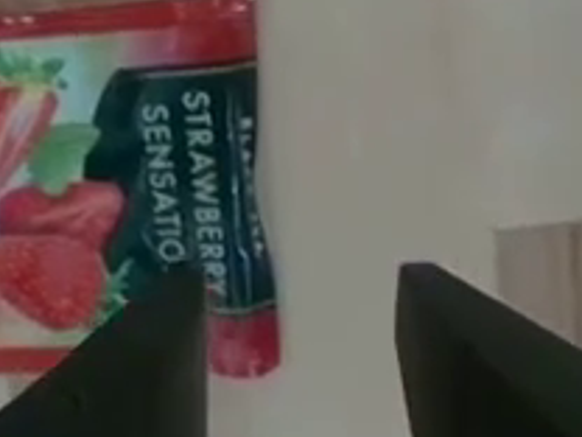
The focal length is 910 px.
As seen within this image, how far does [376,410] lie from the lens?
168mm

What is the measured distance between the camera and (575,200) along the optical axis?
0.499 feet

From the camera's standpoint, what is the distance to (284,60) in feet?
0.479

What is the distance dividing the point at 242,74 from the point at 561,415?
0.282 ft

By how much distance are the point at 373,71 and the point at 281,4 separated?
0.018m

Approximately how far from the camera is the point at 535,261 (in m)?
0.156

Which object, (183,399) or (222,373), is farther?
(222,373)

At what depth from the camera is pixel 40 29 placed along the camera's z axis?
0.465 ft

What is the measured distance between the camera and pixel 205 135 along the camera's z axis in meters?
0.146

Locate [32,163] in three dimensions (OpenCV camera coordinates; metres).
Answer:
(-0.043, -0.009, 0.148)

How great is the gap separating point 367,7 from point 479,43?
18mm

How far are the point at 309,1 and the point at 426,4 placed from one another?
0.018 meters

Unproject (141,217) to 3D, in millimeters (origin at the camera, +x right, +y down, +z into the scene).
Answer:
(-25, 0, 150)

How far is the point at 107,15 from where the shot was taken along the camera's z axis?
0.140 m

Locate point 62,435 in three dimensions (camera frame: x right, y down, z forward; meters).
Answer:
(-0.016, 0.015, 0.065)

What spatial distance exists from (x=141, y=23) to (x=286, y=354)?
0.064 m

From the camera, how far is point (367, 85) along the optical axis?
0.147 m

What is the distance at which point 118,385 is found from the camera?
74 mm

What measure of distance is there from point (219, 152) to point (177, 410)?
0.072 metres
